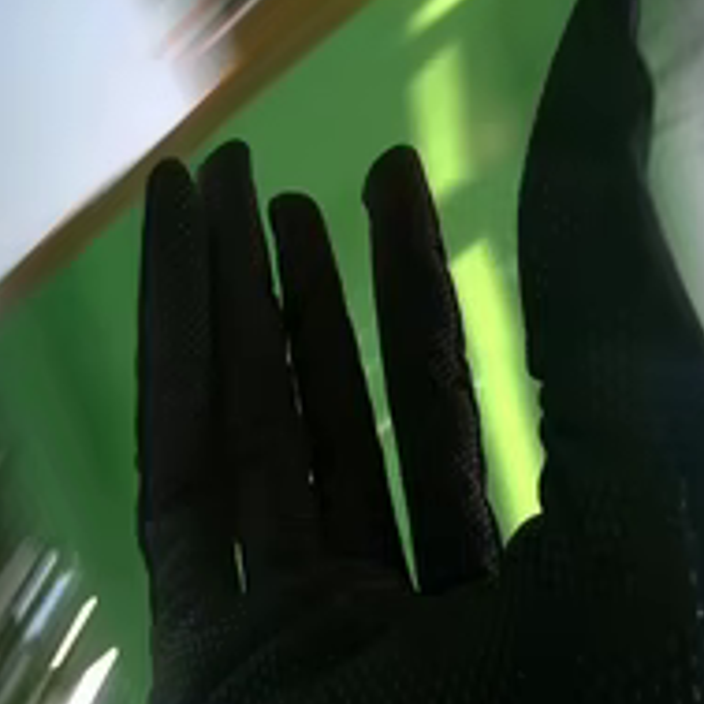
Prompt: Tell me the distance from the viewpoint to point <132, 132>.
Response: 0.296 metres

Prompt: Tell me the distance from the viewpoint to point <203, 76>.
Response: 0.305 metres

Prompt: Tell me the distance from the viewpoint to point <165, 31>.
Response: 0.242 metres

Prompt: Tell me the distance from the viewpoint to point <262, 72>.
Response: 0.373 metres

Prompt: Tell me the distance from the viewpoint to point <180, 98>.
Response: 0.307 metres

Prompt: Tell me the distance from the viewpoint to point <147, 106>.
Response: 0.284 metres

